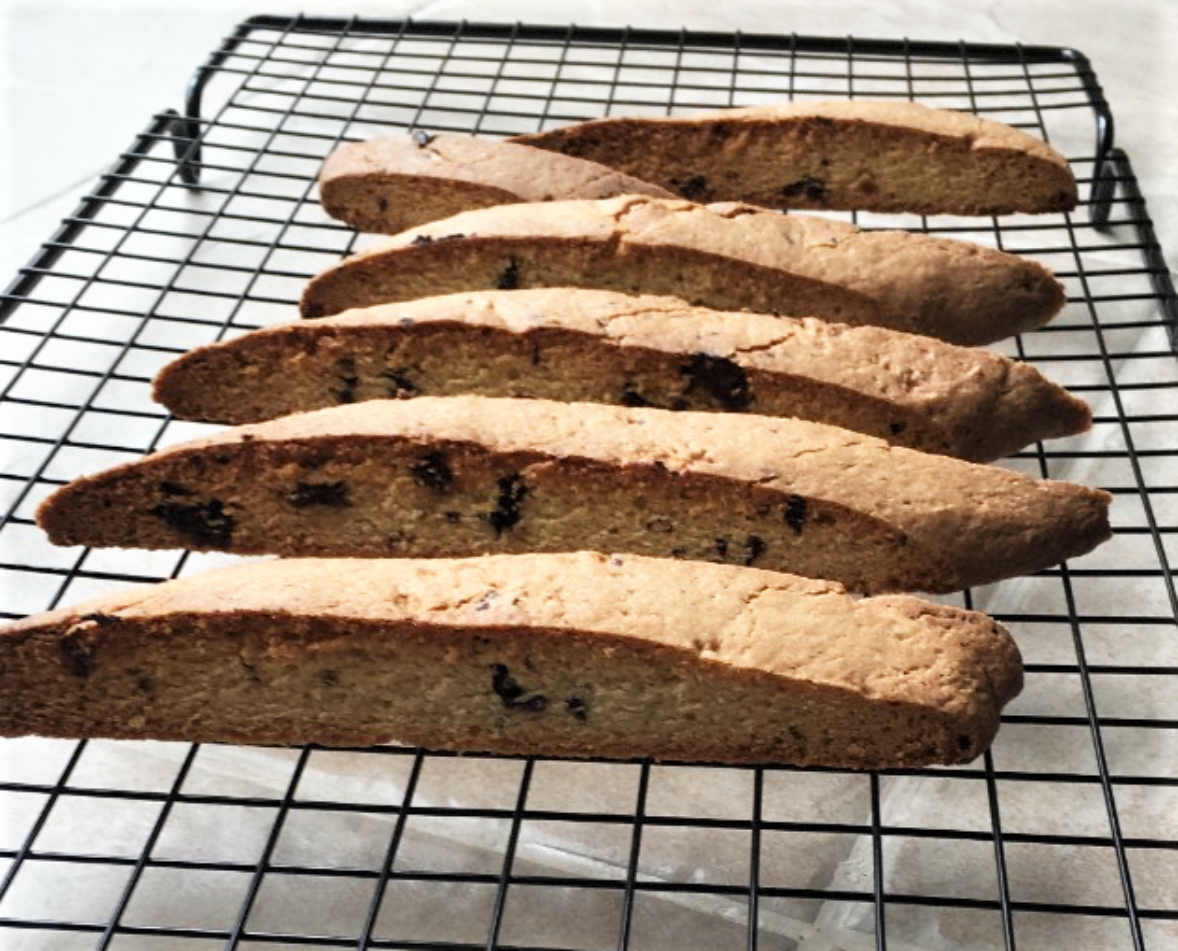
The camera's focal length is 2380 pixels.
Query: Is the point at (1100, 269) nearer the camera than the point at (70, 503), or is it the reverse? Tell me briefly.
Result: The point at (70, 503) is closest.
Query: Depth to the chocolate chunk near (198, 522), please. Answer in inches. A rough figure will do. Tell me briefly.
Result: Estimated at 14 in.
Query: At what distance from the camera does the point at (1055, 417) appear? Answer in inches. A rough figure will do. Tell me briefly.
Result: Roughly 14 in.
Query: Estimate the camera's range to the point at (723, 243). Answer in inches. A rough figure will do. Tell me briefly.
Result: 15 in from the camera.
